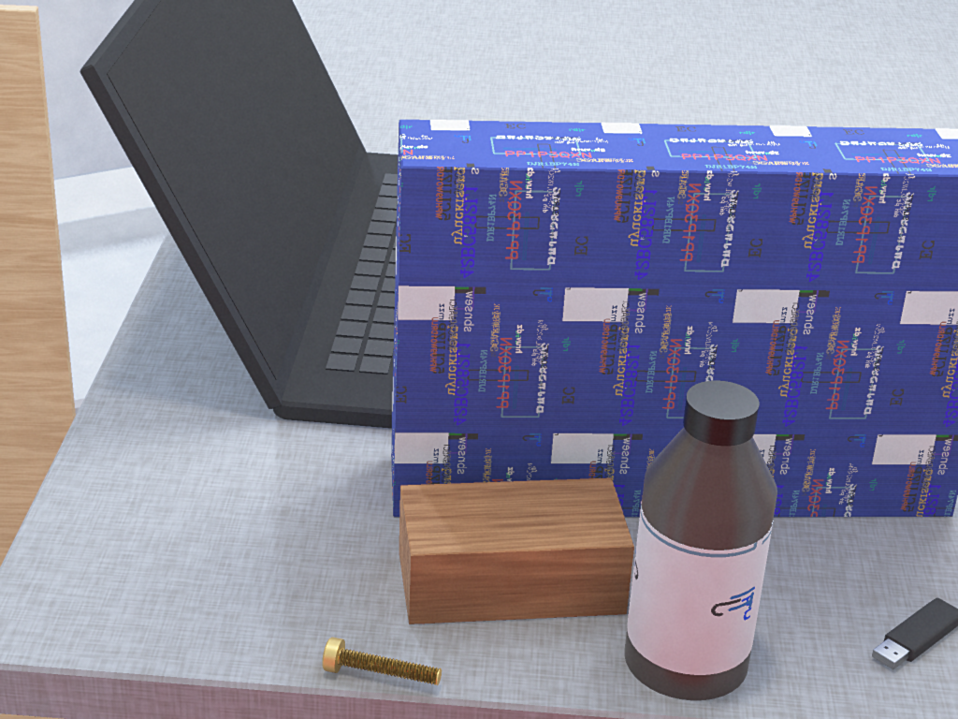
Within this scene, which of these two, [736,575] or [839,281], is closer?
[736,575]

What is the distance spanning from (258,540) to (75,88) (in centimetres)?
132.1

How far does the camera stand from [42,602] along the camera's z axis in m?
0.78

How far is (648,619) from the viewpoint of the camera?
28.96 inches

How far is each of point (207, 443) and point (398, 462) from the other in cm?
12.5

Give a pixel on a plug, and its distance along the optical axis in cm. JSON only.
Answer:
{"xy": [917, 633], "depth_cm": 78.0}

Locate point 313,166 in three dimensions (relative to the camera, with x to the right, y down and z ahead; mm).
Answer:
(-106, -124, 1087)

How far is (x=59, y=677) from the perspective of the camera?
0.74 m

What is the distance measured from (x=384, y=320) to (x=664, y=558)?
0.33 m

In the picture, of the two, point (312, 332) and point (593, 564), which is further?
point (312, 332)

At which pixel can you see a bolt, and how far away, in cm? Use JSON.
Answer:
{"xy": [375, 664], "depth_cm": 74.2}

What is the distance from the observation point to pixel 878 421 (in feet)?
2.75

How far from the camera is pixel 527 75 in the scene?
4.523 ft

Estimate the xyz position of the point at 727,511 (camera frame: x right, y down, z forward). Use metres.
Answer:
(0.102, 0.063, 0.696)

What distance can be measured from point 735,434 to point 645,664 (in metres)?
0.12

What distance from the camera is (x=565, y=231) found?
77.4 cm

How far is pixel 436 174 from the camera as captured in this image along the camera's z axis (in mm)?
755

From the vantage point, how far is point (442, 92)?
133.9 cm

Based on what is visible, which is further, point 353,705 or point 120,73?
point 120,73
